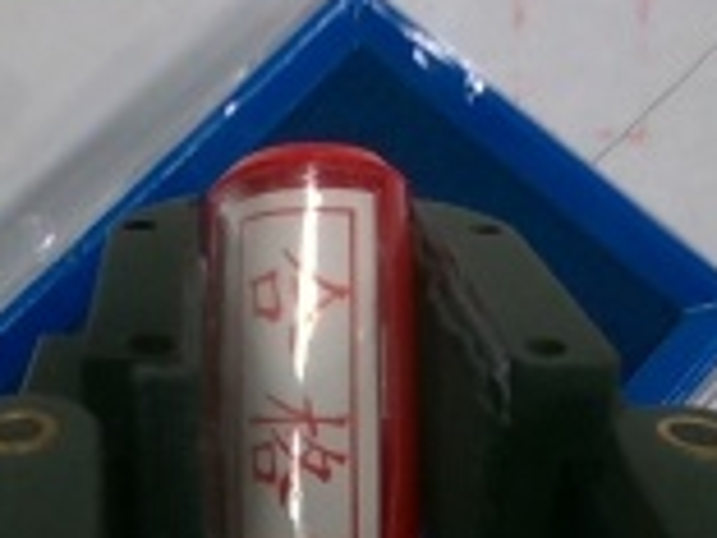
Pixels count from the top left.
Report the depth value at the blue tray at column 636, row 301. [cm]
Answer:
The range from the camera to the blue tray at column 636, row 301 is 15.7 centimetres.
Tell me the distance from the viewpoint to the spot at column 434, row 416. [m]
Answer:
Looking through the camera, the spot at column 434, row 416 is about 0.101 metres away.
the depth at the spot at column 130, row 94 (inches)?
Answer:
Seen from the camera, the spot at column 130, row 94 lies at a depth of 6.9 inches.
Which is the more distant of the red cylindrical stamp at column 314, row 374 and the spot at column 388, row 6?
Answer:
Between the red cylindrical stamp at column 314, row 374 and the spot at column 388, row 6, the one lying at greater depth is the spot at column 388, row 6.
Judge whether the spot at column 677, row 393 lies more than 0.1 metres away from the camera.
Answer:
yes
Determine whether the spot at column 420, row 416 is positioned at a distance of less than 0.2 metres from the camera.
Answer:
yes
